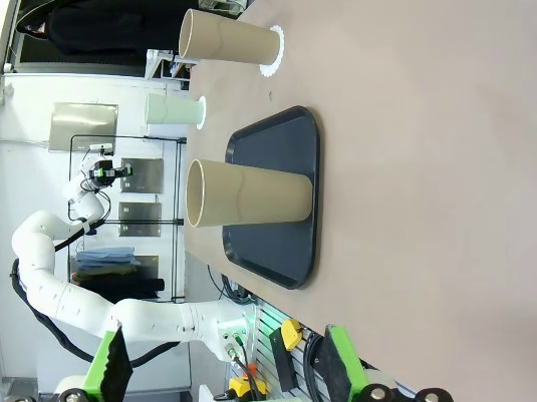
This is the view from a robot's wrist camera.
- From the camera, how far is the tan cup? Measure in centimetres. Digits only.
= 44
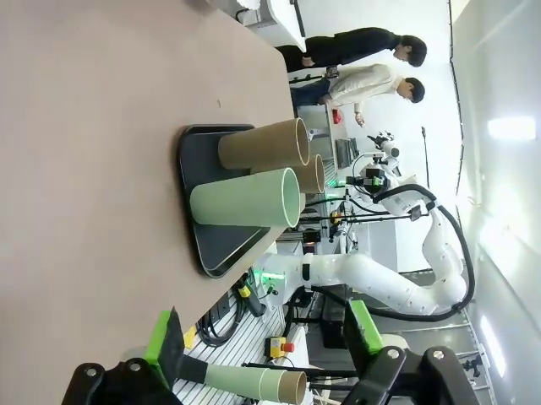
- From the camera, how far is the green cup? Measure in centimetres. Digits only.
= 42
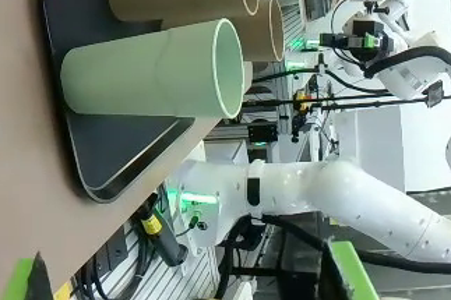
- From the camera, how far is the mint cup? Measure in centimetres. Digits only.
= 42
